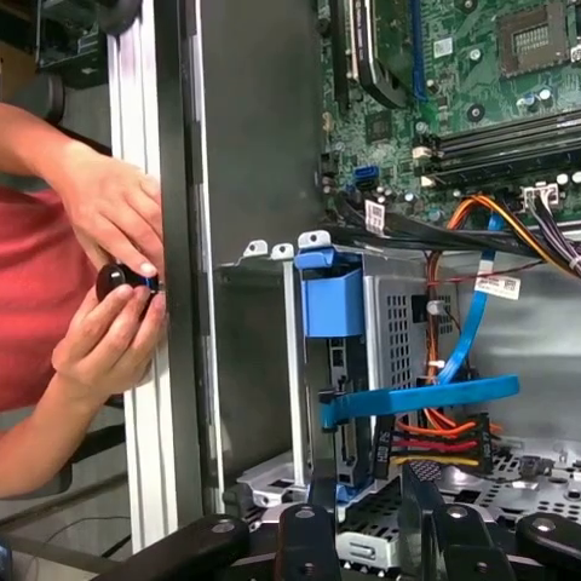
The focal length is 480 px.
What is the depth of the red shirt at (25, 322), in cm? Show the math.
Real size ≈ 31.5 cm
Edge pixels: (25, 194), (25, 406)
Size in pixels = 406 - 194 = 212 px
Distance from the camera = focal length · real size / size in pixels = 480 · 31.5 / 212 = 71.3 cm
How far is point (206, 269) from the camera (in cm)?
24.0
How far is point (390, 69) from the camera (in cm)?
29.9
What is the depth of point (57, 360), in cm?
45.5
